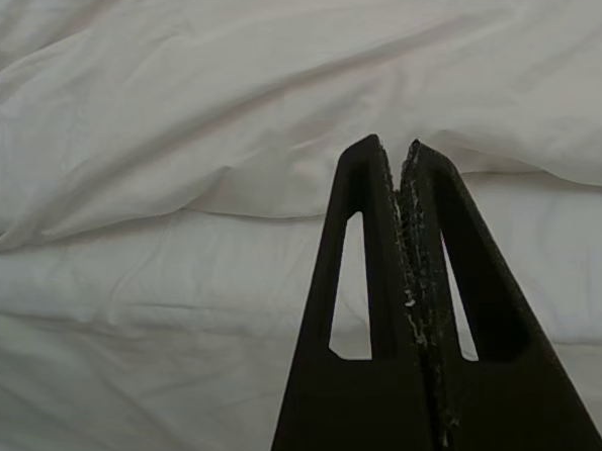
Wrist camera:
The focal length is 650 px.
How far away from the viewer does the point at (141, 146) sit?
0.396 m

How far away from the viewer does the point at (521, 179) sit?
0.414 m

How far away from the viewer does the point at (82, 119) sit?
0.407 m

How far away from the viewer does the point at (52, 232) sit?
0.428 m

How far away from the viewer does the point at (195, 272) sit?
0.414 m

